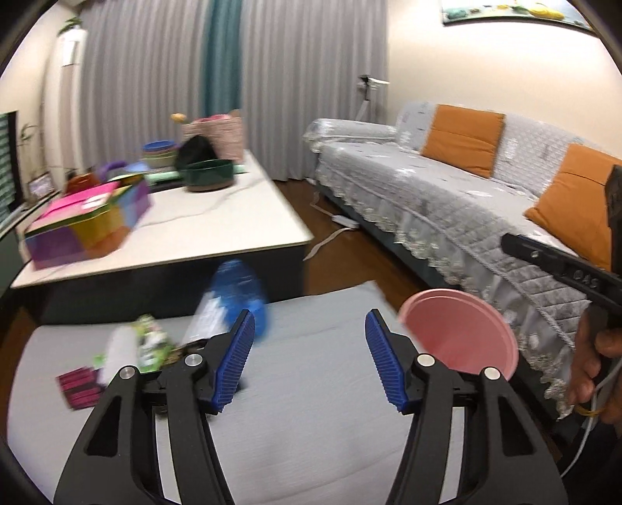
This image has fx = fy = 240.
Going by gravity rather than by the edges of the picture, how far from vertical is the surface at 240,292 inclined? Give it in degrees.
~31°
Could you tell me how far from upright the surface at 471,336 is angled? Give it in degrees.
~7°
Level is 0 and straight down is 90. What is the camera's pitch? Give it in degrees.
~32°
